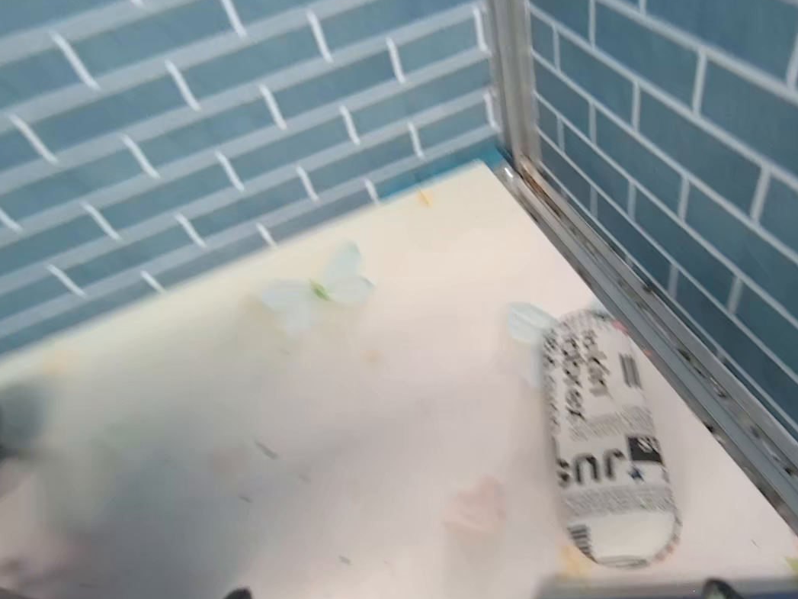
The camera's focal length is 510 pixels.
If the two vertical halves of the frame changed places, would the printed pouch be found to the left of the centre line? Yes.
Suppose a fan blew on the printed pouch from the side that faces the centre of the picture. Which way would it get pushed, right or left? Right.
